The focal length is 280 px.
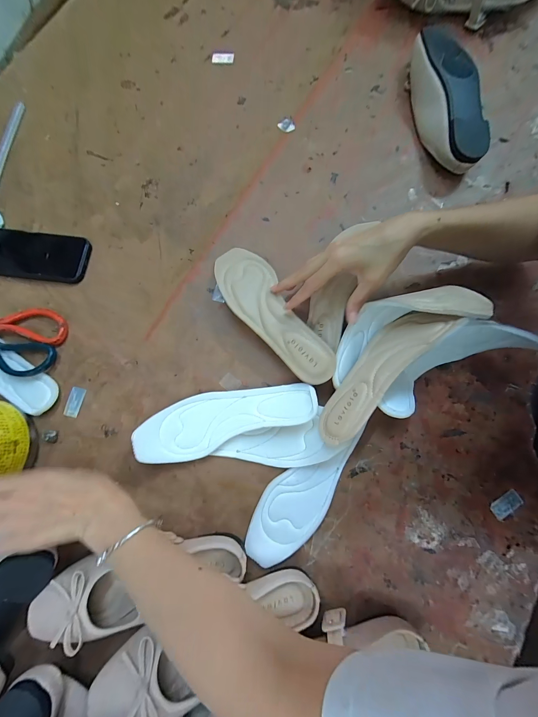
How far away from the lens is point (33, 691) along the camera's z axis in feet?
0.88

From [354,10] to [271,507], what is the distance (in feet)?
2.87

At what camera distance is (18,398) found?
383 millimetres

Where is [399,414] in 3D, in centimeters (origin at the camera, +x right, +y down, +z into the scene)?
(15.4, 6.7, 32.7)

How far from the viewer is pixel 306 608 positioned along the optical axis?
0.31m

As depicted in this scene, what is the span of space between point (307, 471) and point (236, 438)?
102mm

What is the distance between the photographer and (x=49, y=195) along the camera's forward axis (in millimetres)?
486

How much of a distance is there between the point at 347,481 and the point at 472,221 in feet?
1.11

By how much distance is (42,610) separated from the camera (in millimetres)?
305

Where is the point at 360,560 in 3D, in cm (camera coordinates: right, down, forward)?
(11.4, 25.3, 34.0)

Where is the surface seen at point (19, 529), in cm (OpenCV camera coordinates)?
(-24.5, 16.9, 26.7)

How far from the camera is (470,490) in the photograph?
35.3 centimetres

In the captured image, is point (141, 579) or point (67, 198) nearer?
point (141, 579)

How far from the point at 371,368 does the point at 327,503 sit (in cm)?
18.0

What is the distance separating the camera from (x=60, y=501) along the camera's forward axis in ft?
0.93

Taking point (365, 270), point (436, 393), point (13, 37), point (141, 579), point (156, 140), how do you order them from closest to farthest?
point (141, 579)
point (365, 270)
point (436, 393)
point (156, 140)
point (13, 37)

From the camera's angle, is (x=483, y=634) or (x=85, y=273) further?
(x=85, y=273)

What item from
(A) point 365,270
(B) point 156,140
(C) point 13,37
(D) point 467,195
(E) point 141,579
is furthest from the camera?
(C) point 13,37

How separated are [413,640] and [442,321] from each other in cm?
35.6

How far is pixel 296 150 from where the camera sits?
45.9cm

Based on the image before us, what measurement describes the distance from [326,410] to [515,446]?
25.4cm

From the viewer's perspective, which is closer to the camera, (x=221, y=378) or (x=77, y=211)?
(x=221, y=378)

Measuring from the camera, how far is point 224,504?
36.1 centimetres
